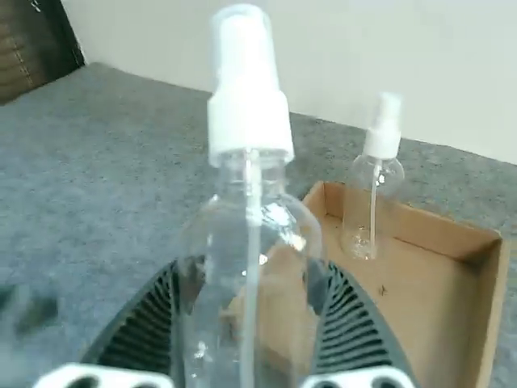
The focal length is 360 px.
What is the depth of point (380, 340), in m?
0.09
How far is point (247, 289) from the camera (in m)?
0.10
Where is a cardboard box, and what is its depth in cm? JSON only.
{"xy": [435, 284], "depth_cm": 29.0}
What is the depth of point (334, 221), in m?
0.34
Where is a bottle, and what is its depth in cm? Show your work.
Position in the image: (374, 183)
Endpoints: (349, 171), (403, 181)
Apparent size = sqrt((403 - 349)^2 + (181 - 171)^2) = 55 px
True size ≈ 3.8 cm
Distance from the camera = focal length * true size / apparent size = 360 * 3.8 / 55 = 24.9 cm
